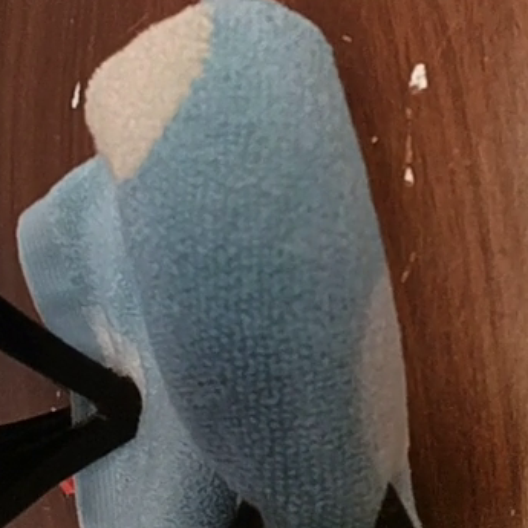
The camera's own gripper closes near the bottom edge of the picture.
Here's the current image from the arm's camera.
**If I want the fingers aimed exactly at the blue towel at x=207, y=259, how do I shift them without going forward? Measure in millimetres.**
left by 16, then up by 55

